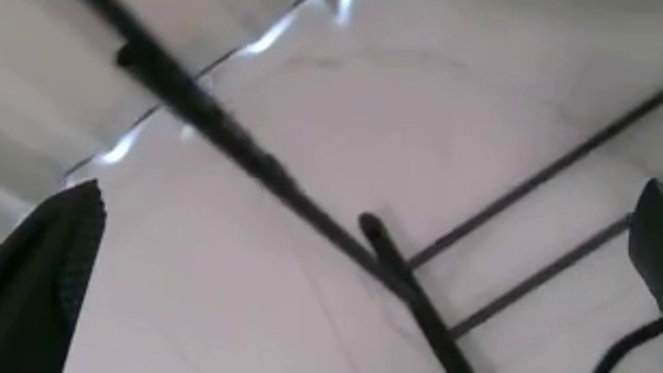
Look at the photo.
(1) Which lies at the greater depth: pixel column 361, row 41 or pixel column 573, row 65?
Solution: pixel column 361, row 41
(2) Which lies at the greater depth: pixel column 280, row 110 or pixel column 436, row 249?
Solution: pixel column 280, row 110
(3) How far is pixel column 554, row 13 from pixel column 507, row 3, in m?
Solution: 0.10
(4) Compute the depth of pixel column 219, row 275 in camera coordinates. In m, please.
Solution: 1.35
